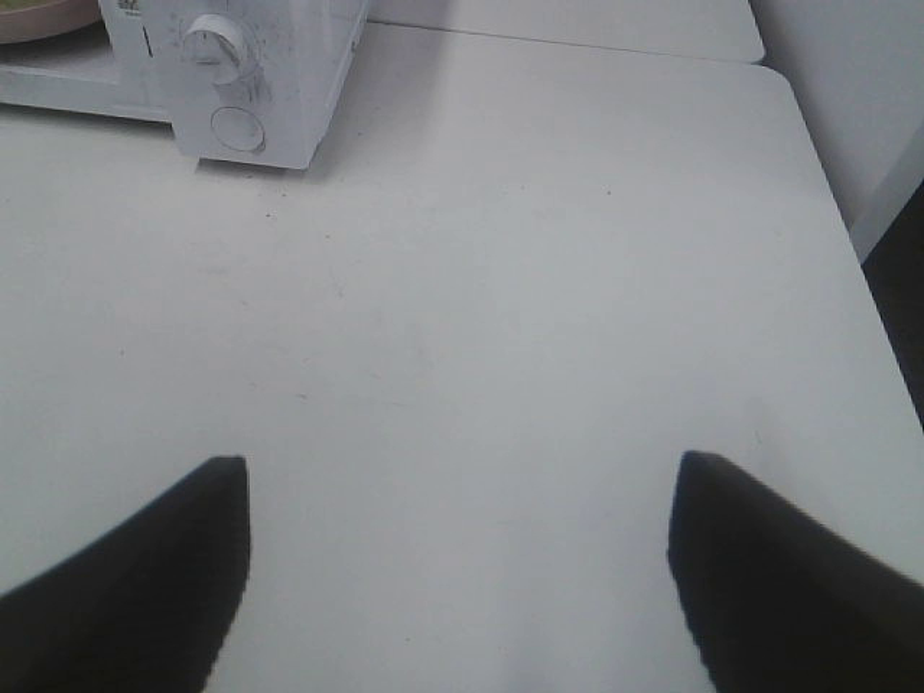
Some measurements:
What does the round button at pixel <236, 126> measure across, in mm? Answer: 35 mm.
